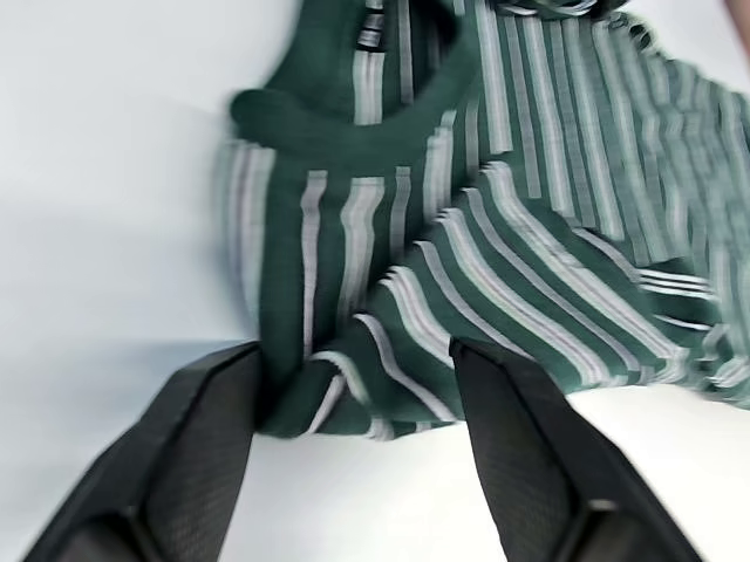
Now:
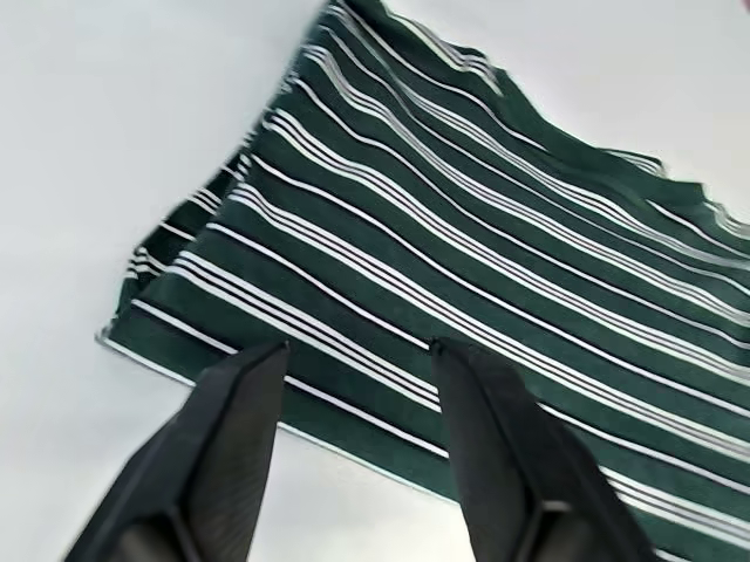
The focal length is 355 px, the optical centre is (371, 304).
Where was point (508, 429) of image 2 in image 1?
on the gripper
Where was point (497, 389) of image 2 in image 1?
on the gripper
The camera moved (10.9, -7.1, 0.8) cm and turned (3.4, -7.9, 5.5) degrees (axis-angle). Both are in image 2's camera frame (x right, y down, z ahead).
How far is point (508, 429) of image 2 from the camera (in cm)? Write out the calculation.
Match in image 1: it moves with the camera, so can't triangulate
Depth by eye ≈ 6.0 cm
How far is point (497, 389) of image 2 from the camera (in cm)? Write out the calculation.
Match in image 1: it moves with the camera, so can't triangulate
Depth by eye ≈ 6.8 cm
